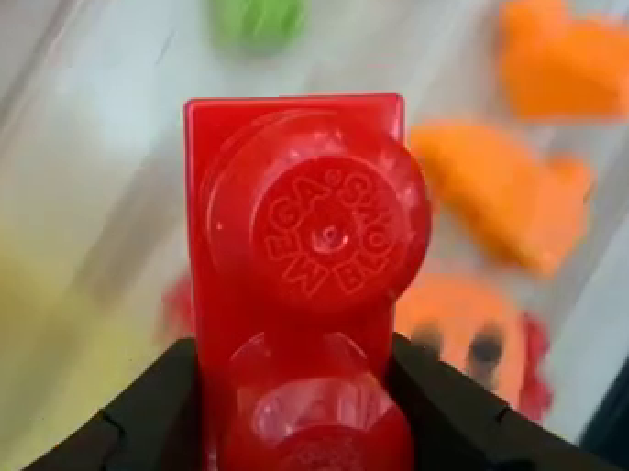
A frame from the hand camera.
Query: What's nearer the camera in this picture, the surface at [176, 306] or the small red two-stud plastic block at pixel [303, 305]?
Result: the small red two-stud plastic block at pixel [303, 305]
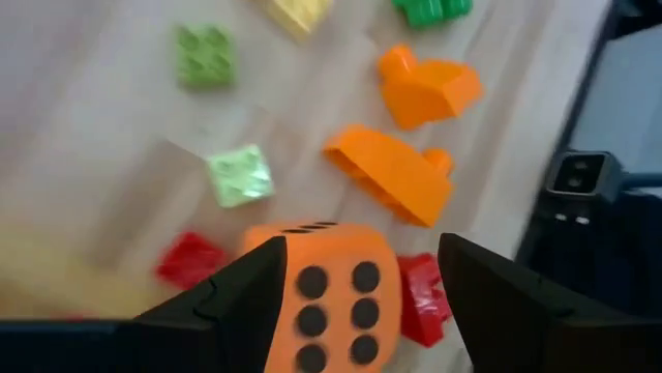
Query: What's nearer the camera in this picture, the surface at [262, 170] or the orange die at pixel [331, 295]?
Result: the orange die at pixel [331, 295]
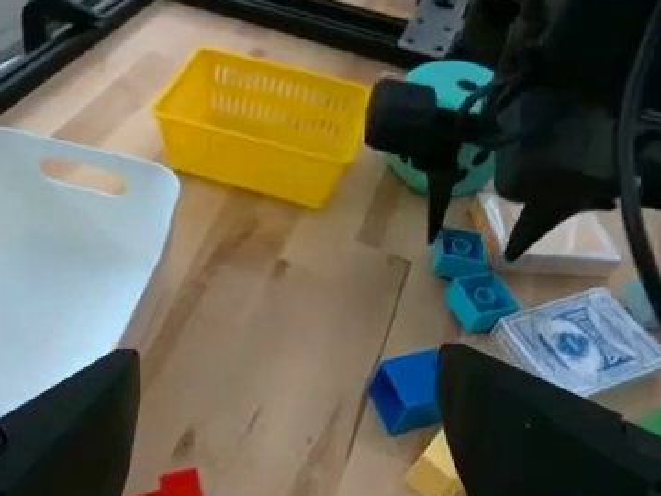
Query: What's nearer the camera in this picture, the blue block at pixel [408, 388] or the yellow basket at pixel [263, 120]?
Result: the blue block
